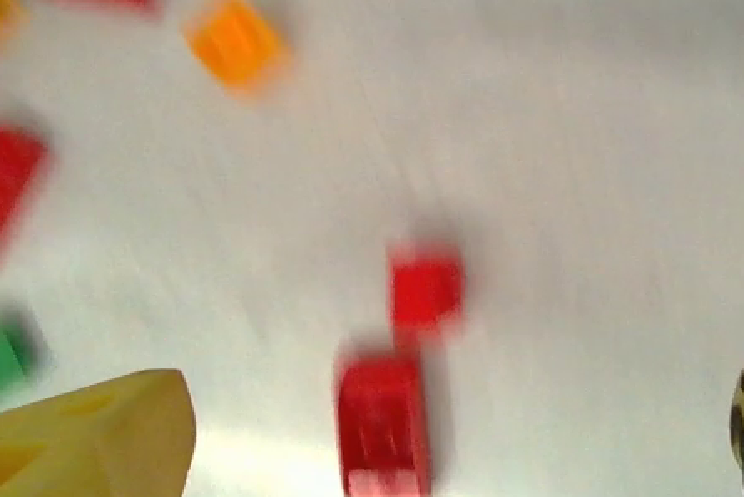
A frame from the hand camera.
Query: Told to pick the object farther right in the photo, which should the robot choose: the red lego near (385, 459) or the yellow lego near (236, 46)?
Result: the red lego
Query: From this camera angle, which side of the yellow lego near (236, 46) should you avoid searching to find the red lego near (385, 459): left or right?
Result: left
